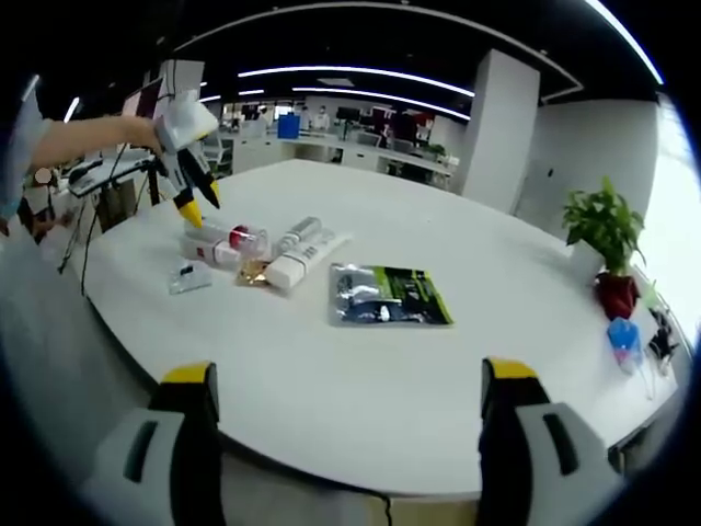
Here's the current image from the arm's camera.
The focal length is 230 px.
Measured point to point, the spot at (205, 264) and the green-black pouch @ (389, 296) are 0.266 m apart.
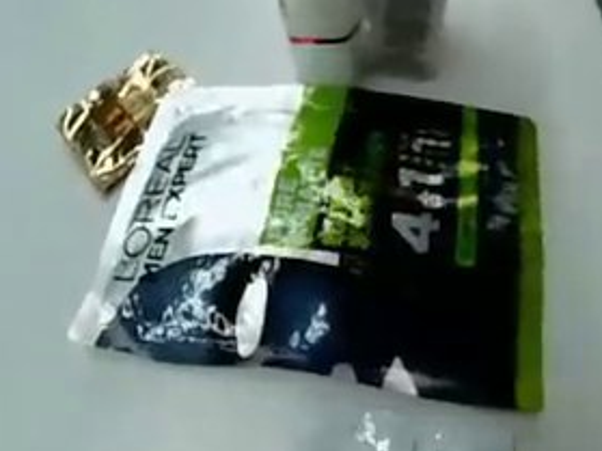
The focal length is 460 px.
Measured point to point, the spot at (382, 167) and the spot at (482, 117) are 0.049 m apart.
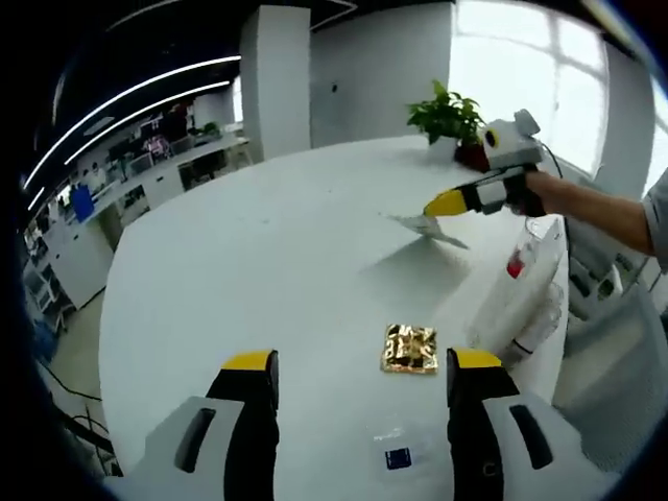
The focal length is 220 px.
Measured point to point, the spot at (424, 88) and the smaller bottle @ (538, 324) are 2.593 m apart.
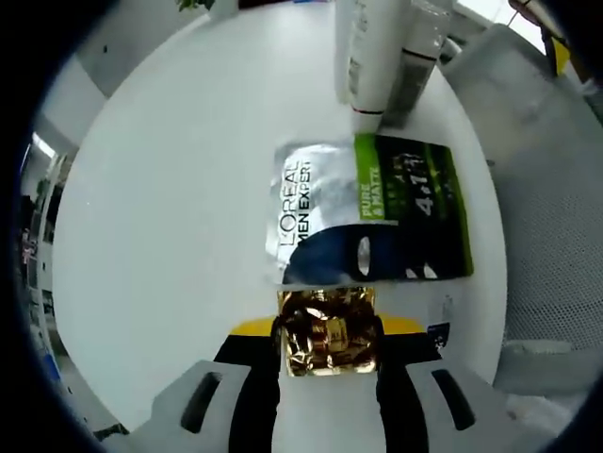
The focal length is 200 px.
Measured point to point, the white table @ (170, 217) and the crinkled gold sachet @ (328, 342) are 0.167 m apart.
